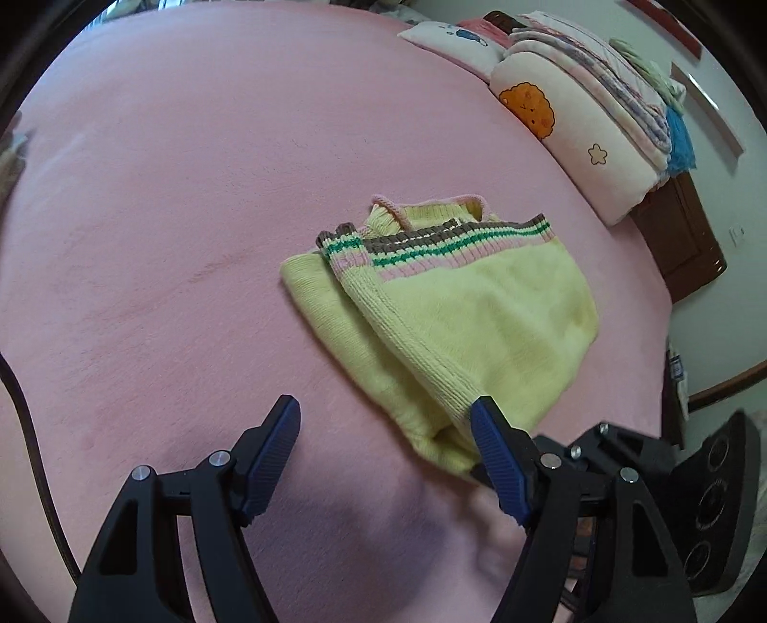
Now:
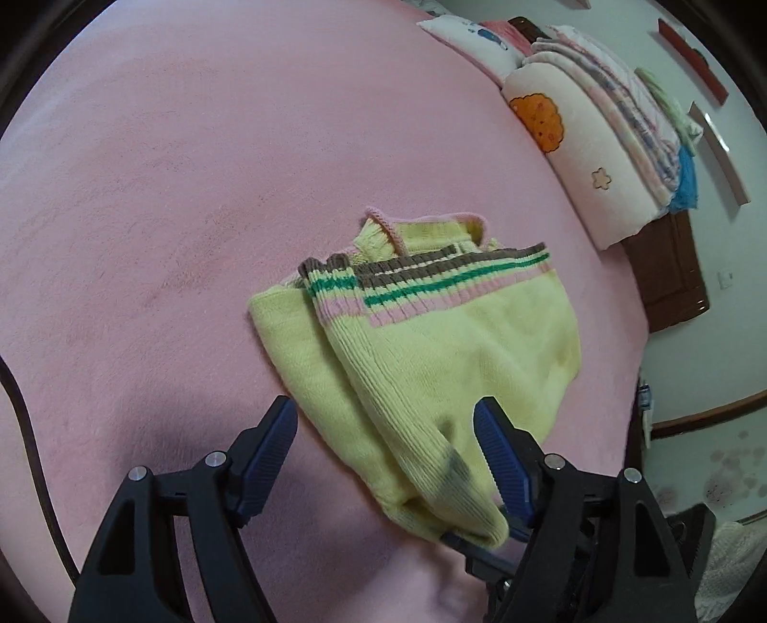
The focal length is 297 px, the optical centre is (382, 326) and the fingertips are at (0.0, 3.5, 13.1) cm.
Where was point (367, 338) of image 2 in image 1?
[375, 284]
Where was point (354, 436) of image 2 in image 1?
[377, 370]
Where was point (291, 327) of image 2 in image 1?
[315, 281]
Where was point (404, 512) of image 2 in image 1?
[434, 445]
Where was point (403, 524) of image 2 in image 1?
[433, 459]
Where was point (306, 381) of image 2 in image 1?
[332, 323]
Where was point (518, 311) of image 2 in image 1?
[523, 270]
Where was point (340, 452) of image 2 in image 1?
[366, 387]
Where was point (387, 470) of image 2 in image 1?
[412, 400]
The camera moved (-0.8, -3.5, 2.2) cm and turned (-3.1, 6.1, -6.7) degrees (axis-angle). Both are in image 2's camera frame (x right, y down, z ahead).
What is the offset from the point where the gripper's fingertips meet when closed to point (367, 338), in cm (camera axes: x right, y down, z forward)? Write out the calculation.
In image 1: (375, 284)
Lens distortion: small
With the camera's turn undone = (375, 284) rotated by (3.1, -6.1, 6.7) degrees = (349, 265)
Parallax in y = 265 - 338 = -73 px
Pixels from centre = 265 - 326 = -61 px
Depth = (focal length · move down - pixels from centre · move ahead) / parallax = (297 · (-3.5) - (-61) · 2.2) / (-73) = (-1039.5 - (-134.2)) / (-73) = -905.3 / (-73) = 12.4 cm
Right of the camera = (x - centre x) · depth / focal length = (367 - 382) · 12.4 / 297 = -0.6 cm
Down from the camera = (y - centre y) · depth / focal length = (338 - 326) · 12.4 / 297 = 0.5 cm
Offset = (right, down, depth) - fingertips = (-0.6, 0.5, 12.4) - (0.0, 3.5, 13.1) = (-0.6, -3.0, -0.7) cm
Between the fingers? no
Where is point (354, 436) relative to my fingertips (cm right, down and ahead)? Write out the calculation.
In image 1: (377, 370)
Lens distortion: small
With the camera's turn undone = (377, 370) rotated by (3.1, -6.1, 6.7) degrees = (341, 351)
Parallax in y = 351 - 436 = -85 px
Pixels from centre = 351 - 326 = 25 px
Depth = (focal length · move down - pixels from centre · move ahead) / parallax = (297 · (-3.5) - 25 · 2.2) / (-85) = (-1039.5 - 55) / (-85) = -1094.5 / (-85) = 12.9 cm
Right of the camera ≈ -1.3 cm
Down from the camera ≈ 5.1 cm
Offset = (right, down, depth) - fingertips = (-1.3, 5.1, 12.9) - (0.0, 3.5, 13.1) = (-1.3, 1.6, -0.2) cm
Between the fingers? maybe
